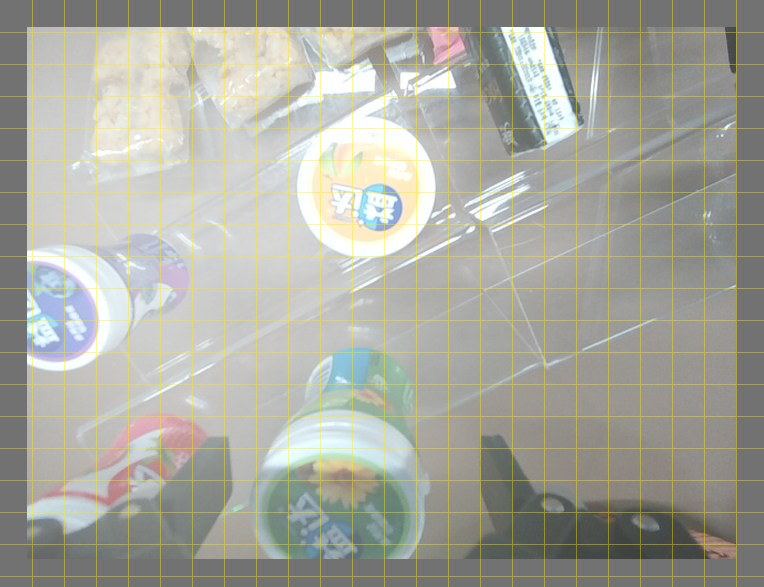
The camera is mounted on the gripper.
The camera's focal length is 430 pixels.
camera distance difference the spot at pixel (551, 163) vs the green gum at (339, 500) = 19 cm
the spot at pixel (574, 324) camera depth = 35 cm
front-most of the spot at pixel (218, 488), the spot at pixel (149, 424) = the spot at pixel (218, 488)
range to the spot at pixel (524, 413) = 37 cm
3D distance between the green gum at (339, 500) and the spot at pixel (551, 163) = 29 cm
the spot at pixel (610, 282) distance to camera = 34 cm
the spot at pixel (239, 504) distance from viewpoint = 26 cm
